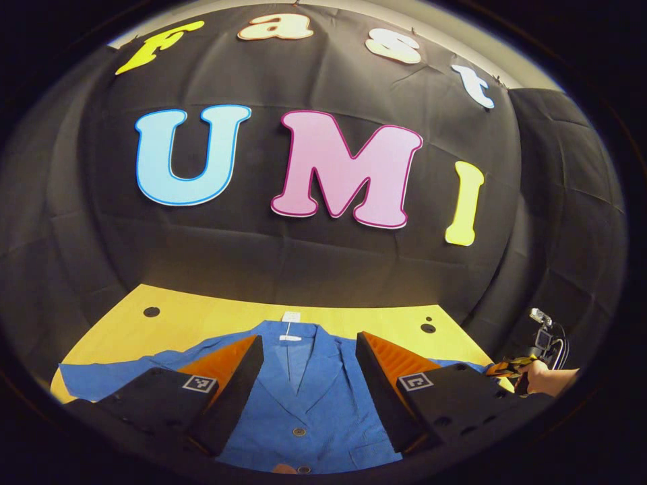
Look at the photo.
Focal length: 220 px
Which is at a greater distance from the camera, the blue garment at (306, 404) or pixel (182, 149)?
Pixel (182, 149).
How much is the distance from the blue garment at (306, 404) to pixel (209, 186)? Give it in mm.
Around 573 millimeters.
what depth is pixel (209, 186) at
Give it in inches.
Around 17.8 inches.
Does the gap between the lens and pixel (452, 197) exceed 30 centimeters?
Yes.
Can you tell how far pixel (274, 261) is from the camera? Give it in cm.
Around 56.9 centimeters.
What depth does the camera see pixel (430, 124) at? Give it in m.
Around 0.468 meters.
